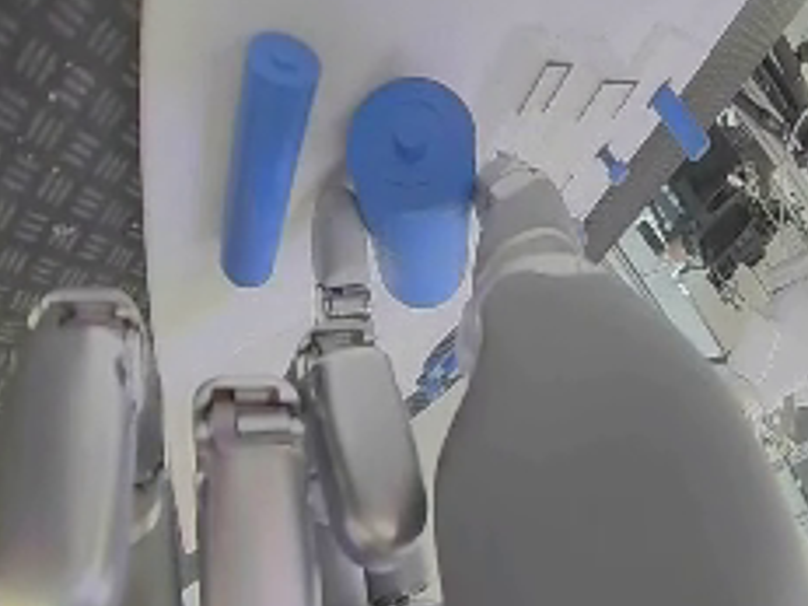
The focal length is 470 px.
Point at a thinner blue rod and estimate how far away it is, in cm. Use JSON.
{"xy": [264, 159], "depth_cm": 8.7}
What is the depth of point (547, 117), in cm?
16.6
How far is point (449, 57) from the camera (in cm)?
12.5
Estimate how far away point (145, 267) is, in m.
0.11
